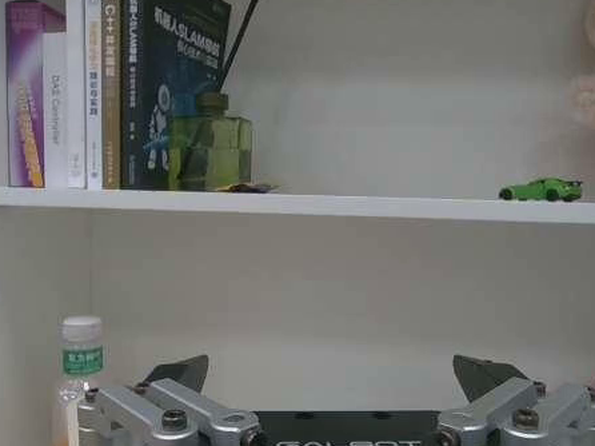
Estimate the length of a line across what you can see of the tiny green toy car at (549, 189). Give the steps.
Real span ≈ 7.9 cm
Endpoints: (501, 188), (582, 190)
Span in pixels = √((582 − 501)² + (190 − 188)²) = 81 px
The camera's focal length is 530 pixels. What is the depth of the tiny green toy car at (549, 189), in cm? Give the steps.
Distance = focal length × real span ÷ span in pixels = 530 × 7.9 ÷ 81 = 51.7 cm
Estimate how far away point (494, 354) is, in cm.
72.1
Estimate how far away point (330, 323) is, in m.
0.744
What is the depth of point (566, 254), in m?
0.699
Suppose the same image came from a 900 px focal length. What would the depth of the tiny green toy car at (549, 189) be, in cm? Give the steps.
Distance = focal length × real span ÷ span in pixels = 900 × 7.9 ÷ 81 = 87.8 cm
